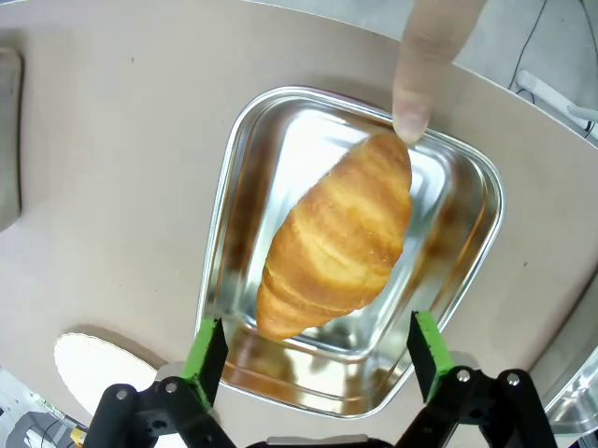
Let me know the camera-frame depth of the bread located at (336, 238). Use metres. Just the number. 0.161
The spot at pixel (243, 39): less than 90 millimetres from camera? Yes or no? No
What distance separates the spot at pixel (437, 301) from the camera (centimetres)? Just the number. 17.2
